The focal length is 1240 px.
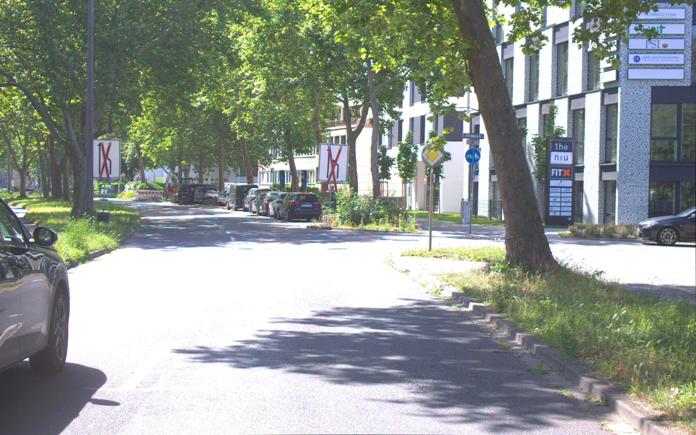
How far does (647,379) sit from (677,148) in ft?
160

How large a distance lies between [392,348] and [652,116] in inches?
1813

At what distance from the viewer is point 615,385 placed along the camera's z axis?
9.65 meters

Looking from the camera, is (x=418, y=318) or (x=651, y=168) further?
(x=651, y=168)

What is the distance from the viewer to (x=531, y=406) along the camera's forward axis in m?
9.09

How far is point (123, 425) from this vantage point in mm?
8397

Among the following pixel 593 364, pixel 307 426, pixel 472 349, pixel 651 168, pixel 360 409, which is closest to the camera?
pixel 307 426

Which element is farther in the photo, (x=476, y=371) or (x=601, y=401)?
(x=476, y=371)

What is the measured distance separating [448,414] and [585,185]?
181 ft

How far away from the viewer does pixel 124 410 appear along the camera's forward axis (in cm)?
899

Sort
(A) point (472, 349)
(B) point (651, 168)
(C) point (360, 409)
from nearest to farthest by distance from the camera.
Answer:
1. (C) point (360, 409)
2. (A) point (472, 349)
3. (B) point (651, 168)

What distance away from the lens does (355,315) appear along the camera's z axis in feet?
52.6

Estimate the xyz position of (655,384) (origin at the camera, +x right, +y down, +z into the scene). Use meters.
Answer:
(2.37, 1.30, 9.51)

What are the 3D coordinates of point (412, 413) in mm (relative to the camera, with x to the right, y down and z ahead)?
(472, 1414, 8816)

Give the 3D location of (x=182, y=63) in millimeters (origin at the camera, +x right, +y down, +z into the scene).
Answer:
(-7886, -7194, 60119)

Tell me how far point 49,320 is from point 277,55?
49.8m

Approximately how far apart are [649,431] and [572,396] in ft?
5.20

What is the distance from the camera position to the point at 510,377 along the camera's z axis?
1061cm

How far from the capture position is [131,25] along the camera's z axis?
4667 cm

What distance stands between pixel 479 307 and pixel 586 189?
47.0 metres

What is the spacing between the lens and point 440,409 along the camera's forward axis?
9.17m

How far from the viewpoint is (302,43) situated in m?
66.7
